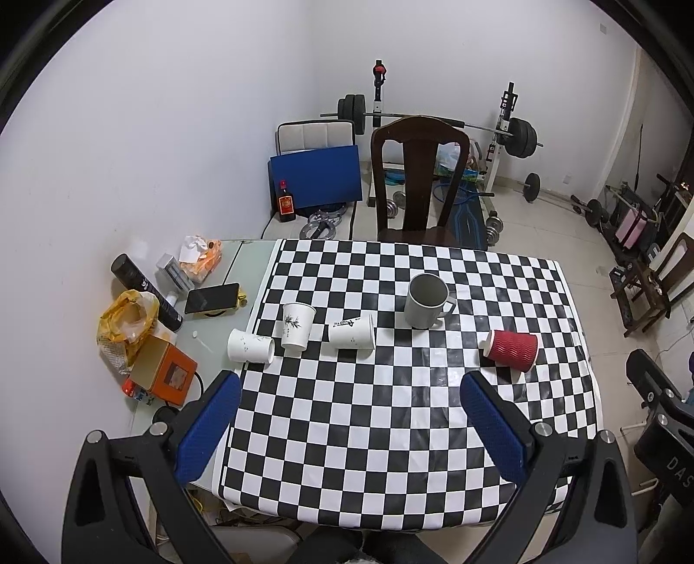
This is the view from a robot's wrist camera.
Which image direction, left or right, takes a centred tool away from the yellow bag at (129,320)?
Right.
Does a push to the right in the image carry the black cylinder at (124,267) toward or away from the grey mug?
Toward.
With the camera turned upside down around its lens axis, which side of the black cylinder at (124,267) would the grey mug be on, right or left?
Left.
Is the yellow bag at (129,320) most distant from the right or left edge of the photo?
Right.
